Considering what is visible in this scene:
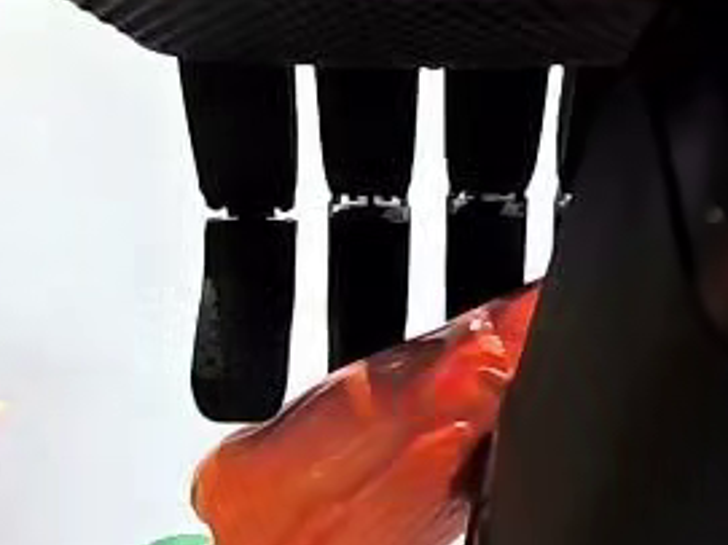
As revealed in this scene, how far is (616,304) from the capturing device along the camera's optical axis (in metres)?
0.07

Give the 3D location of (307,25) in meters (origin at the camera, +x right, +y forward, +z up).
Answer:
(-0.005, 0.080, 0.024)

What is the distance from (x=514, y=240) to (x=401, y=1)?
0.09 meters

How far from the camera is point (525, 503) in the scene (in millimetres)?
82

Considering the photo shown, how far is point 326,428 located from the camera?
0.10 metres

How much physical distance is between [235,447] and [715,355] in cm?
6.2

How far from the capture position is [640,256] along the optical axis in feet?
0.21

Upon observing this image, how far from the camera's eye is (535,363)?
0.256ft

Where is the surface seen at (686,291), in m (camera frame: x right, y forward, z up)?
(0.025, 0.061, -0.001)

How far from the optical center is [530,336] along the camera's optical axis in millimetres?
80

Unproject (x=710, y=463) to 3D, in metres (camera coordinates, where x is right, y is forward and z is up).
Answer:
(0.029, 0.066, -0.016)

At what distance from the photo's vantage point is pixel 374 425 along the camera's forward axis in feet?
0.35

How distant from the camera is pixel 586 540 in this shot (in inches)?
2.95

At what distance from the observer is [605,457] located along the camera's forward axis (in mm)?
71
